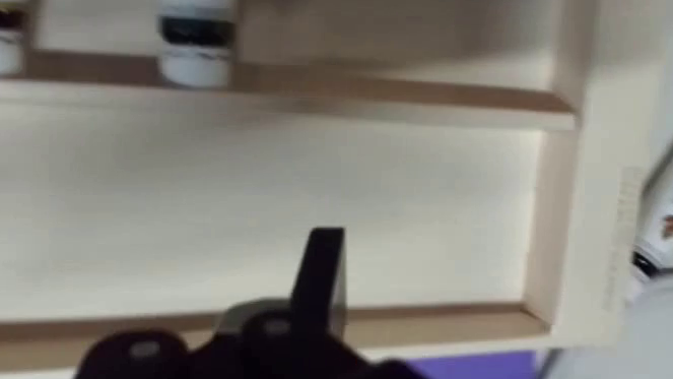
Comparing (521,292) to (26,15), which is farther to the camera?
(521,292)

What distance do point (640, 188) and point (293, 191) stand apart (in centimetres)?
14.3

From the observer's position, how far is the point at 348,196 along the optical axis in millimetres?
292

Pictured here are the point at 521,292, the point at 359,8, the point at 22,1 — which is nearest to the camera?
the point at 22,1

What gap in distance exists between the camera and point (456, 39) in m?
0.293

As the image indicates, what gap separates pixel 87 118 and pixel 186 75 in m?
0.035

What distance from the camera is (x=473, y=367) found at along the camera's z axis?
0.327 m

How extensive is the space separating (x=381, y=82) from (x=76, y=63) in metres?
0.107

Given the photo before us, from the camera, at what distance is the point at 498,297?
32.3 cm

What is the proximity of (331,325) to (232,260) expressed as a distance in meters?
0.157

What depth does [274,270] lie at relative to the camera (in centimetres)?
28.9

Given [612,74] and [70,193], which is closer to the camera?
[70,193]

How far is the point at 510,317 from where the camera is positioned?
1.031 ft

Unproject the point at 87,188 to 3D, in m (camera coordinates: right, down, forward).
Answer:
(-0.083, 0.000, 0.262)

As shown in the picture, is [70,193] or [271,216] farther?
[271,216]

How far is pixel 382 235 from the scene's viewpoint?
300 millimetres

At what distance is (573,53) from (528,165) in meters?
0.051

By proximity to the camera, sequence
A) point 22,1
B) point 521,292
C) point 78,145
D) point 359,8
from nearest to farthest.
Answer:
1. point 22,1
2. point 78,145
3. point 359,8
4. point 521,292

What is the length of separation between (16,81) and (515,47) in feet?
0.605

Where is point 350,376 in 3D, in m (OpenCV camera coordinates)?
(0.002, 0.024, 0.097)

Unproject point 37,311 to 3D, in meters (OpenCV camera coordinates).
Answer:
(-0.101, 0.041, 0.265)

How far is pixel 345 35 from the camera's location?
0.280m

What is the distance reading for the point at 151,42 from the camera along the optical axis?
10.26 inches
